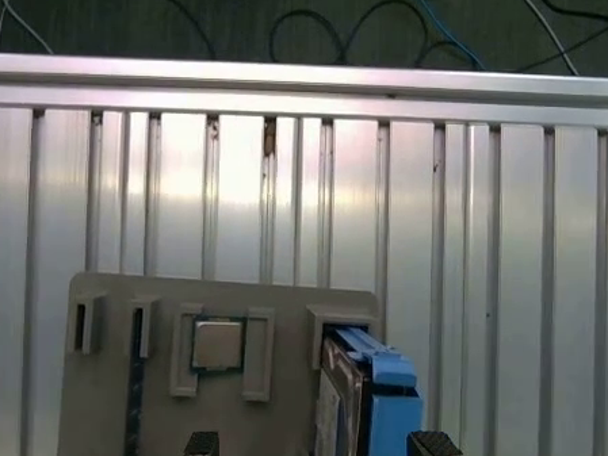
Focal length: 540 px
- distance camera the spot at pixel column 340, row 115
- Around 38.2 centimeters.
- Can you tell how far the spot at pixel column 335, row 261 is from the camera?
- I'd say 37.4 centimeters.
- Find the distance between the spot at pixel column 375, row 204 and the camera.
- Somewhere near 37.9 centimeters.
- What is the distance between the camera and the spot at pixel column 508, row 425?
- The spot at pixel column 508, row 425 sits about 37.8 centimeters away.
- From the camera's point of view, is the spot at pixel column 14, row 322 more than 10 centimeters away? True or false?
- true
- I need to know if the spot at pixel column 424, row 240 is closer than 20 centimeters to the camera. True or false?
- false
